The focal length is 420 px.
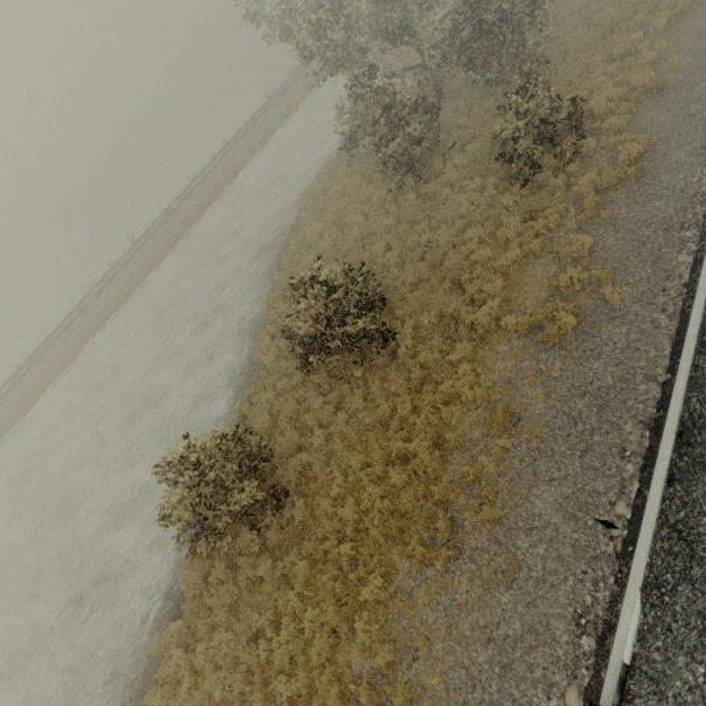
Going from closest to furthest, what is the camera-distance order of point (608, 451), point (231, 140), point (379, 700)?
point (379, 700) < point (608, 451) < point (231, 140)

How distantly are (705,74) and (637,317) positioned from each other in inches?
364

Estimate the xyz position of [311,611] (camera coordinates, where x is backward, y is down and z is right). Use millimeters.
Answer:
(-9083, 5446, -912)

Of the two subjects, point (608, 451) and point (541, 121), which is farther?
point (541, 121)

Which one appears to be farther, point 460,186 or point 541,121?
point 460,186

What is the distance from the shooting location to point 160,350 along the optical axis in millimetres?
20480

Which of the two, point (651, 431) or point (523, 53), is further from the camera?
point (523, 53)

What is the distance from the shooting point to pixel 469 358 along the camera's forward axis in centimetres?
1101

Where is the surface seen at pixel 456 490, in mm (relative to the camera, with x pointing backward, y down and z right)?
(-9138, 2899, 2175)

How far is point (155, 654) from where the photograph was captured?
10016 millimetres

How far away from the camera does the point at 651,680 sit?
20.2 feet

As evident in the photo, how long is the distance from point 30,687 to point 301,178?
78.9ft

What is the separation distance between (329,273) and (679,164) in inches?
378

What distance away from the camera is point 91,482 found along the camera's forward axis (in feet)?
55.2

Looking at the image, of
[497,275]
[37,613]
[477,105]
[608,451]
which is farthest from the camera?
[477,105]

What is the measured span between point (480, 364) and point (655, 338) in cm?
359

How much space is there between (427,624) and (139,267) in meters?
27.3

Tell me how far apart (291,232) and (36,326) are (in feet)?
93.3

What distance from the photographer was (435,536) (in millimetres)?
8813

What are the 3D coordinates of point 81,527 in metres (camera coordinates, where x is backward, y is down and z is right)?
(-15.42, 6.45, -10.11)

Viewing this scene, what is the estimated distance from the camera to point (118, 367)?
21782mm

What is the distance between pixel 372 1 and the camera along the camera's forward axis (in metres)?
15.7
